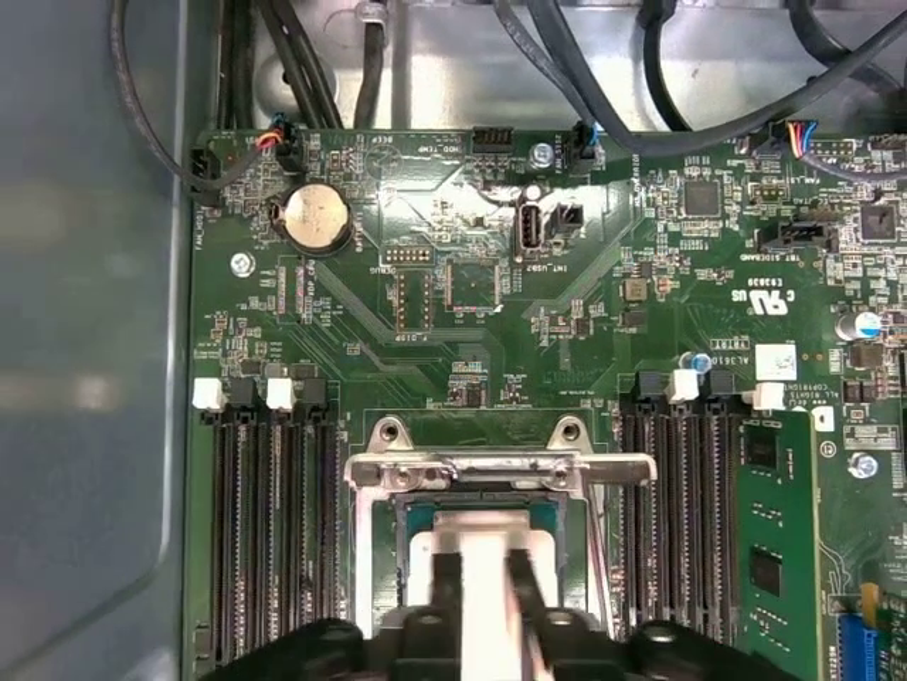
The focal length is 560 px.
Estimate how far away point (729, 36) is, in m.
0.199
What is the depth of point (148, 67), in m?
0.154
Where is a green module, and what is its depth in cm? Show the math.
Location: (458, 305)
Opposite edges: (545, 574), (547, 131)
Apparent size = √((547 − 545)² + (574 − 131)²) = 443 px
True size ≈ 13.7 cm
Distance from the camera = focal length × true size / apparent size = 560 × 13.7 / 443 = 17.3 cm
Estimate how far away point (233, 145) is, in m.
0.178
